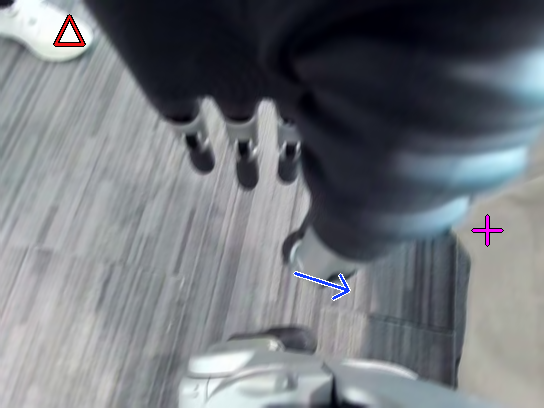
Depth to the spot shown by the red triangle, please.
About 64.5 centimeters from the camera.
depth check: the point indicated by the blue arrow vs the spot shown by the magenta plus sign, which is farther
I think the point indicated by the blue arrow.
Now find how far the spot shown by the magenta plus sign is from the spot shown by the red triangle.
About 93.0 centimeters apart.
